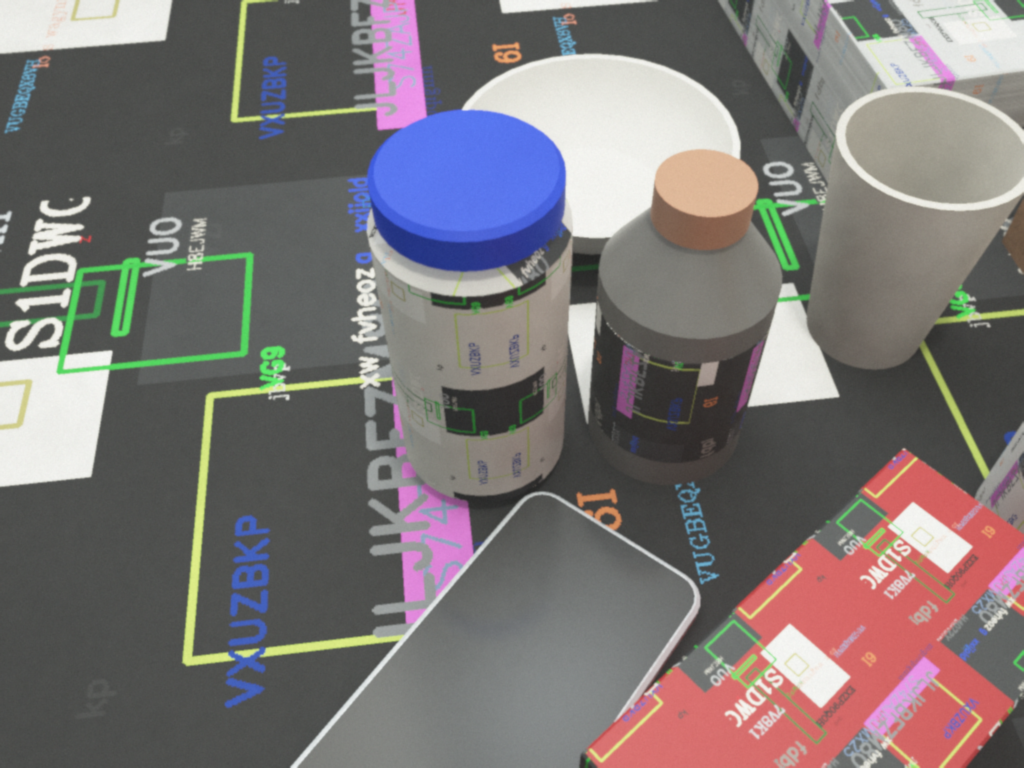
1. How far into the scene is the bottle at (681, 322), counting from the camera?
29.9 centimetres, roughly.
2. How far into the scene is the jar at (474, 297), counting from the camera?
Its depth is about 27.1 centimetres.
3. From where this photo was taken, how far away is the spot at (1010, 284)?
About 42.5 centimetres from the camera.
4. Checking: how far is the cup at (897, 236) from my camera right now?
It's 33.4 centimetres away.
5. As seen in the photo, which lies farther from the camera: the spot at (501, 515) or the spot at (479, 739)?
The spot at (501, 515) is more distant.
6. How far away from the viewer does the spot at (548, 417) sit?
Depth: 33.3 centimetres.
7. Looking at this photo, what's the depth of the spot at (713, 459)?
Maybe 35.9 centimetres.
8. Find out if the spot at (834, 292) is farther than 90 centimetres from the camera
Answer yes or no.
no
